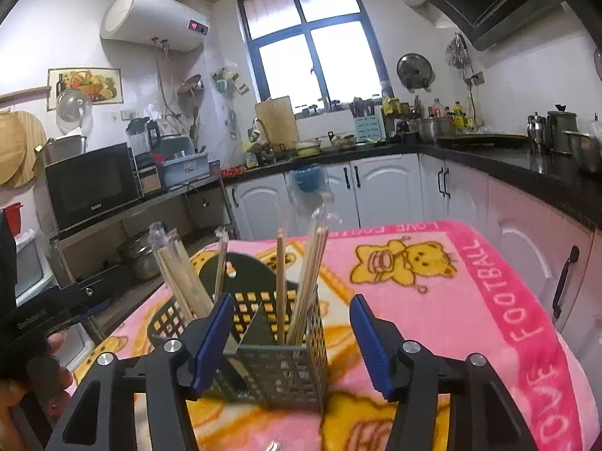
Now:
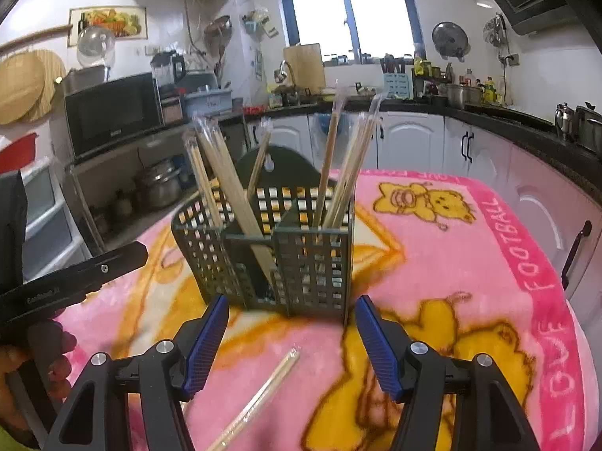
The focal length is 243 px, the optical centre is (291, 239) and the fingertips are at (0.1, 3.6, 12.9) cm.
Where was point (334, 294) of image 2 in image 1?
[307, 391]
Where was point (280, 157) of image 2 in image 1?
[240, 264]
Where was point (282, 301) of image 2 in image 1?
[260, 397]
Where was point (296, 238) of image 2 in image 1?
[261, 354]
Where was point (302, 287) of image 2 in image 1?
[276, 387]
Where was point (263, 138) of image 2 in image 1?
[221, 246]
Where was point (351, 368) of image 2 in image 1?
out of view
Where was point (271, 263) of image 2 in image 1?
[244, 370]
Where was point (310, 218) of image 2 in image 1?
[278, 319]
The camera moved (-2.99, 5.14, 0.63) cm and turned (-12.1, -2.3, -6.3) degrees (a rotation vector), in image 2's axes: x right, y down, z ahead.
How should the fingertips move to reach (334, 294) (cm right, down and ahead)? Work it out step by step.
Match in image 1: (307, 391)
Lens distortion: too large to triangulate
Estimated depth ≈ 21.8 cm
Right of the camera ≈ 4.0 cm
Down from the camera ≈ 5.2 cm
From the fingertips = (right, down, depth) - fingertips = (4.0, 5.2, 21.8) - (0.1, 3.6, 12.9) = (3.9, 1.6, 8.9) cm
Would closing now pinch that exact spot? no
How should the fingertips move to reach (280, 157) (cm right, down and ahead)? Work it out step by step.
Match in image 1: (240, 264)
Lens distortion: too large to triangulate
Estimated depth ≈ 23.3 cm
Right of the camera ≈ -1.1 cm
Down from the camera ≈ -8.2 cm
From the fingertips = (right, down, depth) - fingertips = (-1.1, -8.2, 23.3) - (0.1, 3.6, 12.9) = (-1.2, -11.8, 10.4) cm
Would closing now pinch that exact spot? no
